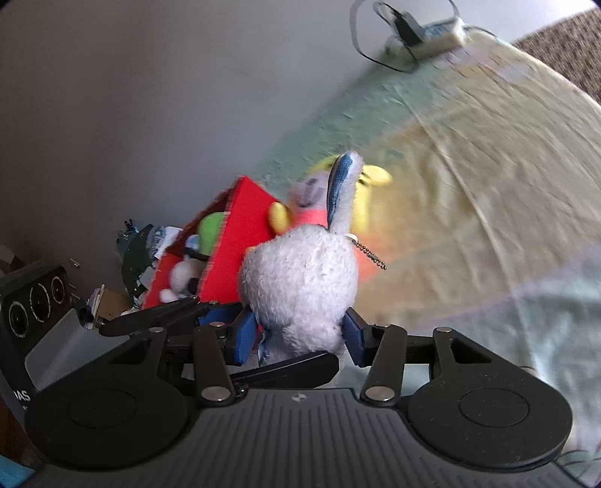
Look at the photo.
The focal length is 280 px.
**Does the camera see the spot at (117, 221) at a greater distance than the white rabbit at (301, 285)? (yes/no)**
Yes.

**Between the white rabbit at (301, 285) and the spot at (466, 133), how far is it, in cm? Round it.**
The actual distance between the spot at (466, 133) and the white rabbit at (301, 285) is close to 29 cm.

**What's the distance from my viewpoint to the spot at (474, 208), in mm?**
Looking through the camera, the spot at (474, 208) is about 227 mm away.

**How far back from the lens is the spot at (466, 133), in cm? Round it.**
The spot at (466, 133) lies at roughly 27 cm from the camera.

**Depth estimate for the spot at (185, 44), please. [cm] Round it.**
Seen from the camera, the spot at (185, 44) lies at a depth of 53 cm.

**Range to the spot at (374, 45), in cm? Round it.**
The range from the camera to the spot at (374, 45) is 51 cm.

